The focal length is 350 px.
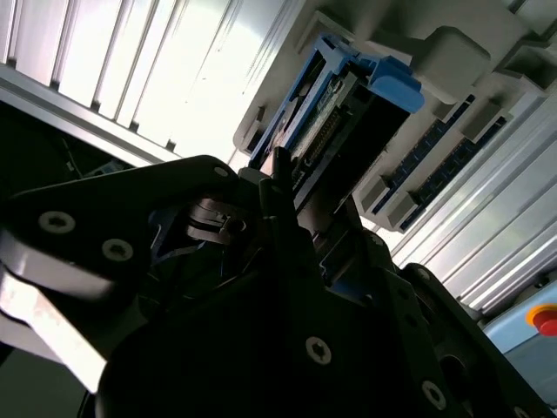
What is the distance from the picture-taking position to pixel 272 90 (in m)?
0.32

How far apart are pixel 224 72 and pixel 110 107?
0.12 m

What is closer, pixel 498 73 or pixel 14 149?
pixel 498 73

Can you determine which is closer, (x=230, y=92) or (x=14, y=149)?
(x=230, y=92)

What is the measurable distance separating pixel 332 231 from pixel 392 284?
0.04 m

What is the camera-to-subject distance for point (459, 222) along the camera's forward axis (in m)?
0.38

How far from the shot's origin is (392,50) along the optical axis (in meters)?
0.23

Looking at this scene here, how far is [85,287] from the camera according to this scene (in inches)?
2.55

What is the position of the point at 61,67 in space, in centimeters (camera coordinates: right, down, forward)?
(-20.1, -13.0, 31.6)

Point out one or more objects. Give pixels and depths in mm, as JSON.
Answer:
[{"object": "disk", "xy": [344, 104], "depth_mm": 126}]

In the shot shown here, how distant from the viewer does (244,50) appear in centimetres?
30.4

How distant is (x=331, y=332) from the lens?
71 millimetres

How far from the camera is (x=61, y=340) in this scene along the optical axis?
2.60 inches

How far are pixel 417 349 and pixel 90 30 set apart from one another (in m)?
0.35

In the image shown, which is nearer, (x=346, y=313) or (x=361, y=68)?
(x=346, y=313)

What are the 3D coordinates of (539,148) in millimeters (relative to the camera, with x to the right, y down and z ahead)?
(260, -58, 338)

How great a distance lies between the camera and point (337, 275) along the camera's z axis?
12.5cm

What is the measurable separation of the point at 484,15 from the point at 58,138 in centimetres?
132.7
